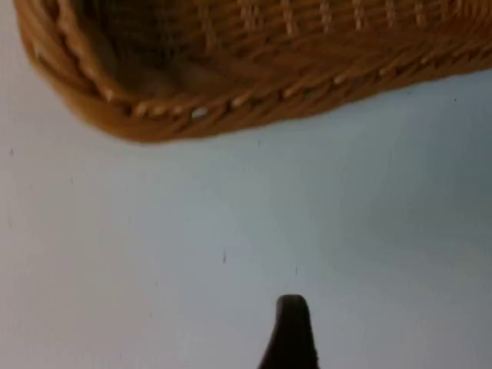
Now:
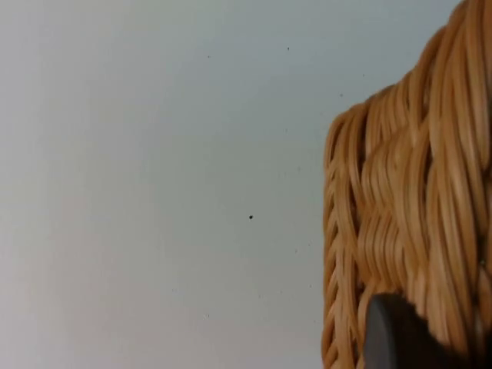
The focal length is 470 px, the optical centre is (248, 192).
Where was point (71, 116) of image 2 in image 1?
out of view
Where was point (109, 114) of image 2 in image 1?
out of view
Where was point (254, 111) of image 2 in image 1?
out of view
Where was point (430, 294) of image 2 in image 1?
moved
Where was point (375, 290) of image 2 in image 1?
moved
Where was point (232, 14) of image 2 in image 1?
out of view
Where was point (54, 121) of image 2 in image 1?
out of view
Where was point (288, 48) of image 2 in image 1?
out of view
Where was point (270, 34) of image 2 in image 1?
out of view
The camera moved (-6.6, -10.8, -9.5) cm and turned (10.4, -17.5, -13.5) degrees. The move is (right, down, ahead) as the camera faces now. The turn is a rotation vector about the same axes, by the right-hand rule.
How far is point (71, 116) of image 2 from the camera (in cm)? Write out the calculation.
Same point in image 1: out of view, so can't triangulate
Estimated depth ≈ 30.3 cm
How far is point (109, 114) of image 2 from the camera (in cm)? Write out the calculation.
Same point in image 1: out of view, so can't triangulate
Estimated depth ≈ 30.8 cm
